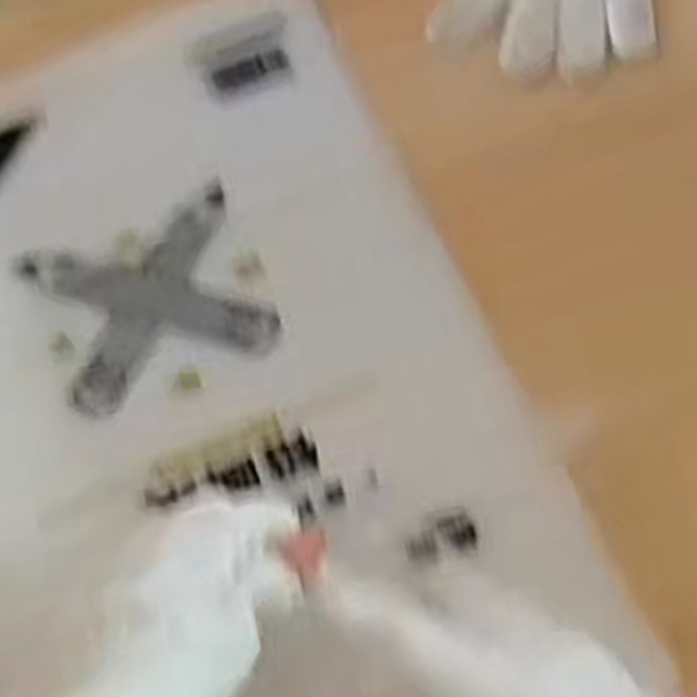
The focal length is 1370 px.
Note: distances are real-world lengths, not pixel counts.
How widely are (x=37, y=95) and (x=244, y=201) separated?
141 mm

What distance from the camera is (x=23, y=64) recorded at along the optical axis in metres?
0.82

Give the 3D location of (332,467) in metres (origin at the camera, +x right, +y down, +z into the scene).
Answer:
(-0.008, 0.059, 0.680)

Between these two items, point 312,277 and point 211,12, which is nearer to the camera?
point 312,277

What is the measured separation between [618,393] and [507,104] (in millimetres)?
181

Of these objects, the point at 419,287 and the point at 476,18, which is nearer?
the point at 419,287

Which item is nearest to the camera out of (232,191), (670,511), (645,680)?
(645,680)

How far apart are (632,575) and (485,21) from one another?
13.03 inches

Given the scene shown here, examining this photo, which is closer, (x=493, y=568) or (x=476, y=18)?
(x=493, y=568)

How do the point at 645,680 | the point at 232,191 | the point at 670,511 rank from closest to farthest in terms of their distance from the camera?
the point at 645,680
the point at 670,511
the point at 232,191

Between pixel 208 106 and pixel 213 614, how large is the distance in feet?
1.28

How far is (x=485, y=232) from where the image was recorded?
0.76 meters

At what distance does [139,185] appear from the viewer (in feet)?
2.55

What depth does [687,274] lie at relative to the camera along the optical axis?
0.73 meters

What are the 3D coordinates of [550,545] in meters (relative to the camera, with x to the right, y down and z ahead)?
(0.096, 0.094, 0.645)

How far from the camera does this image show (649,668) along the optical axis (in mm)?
619

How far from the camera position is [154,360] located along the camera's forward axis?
723 mm

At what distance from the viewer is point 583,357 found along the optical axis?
73.4cm

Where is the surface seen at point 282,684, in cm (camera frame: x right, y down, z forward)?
(-3.0, 15.4, 62.4)

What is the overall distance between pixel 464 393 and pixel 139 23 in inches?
12.22

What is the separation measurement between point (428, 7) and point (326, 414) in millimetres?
265

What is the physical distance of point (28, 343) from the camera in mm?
735

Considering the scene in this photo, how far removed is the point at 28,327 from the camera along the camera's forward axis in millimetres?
739
